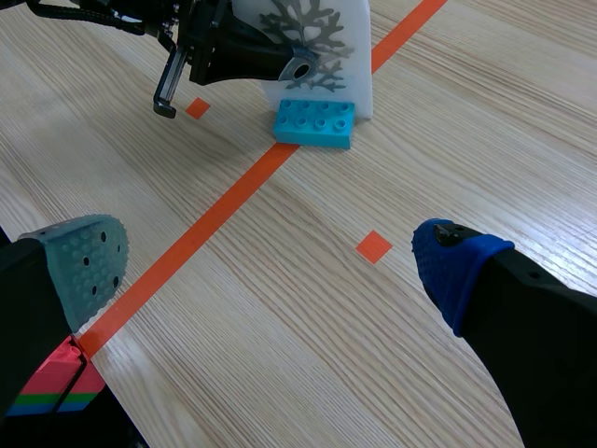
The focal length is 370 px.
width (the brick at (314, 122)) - 38 mm.
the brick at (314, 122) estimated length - 66 mm.
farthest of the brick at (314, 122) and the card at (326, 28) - The brick.
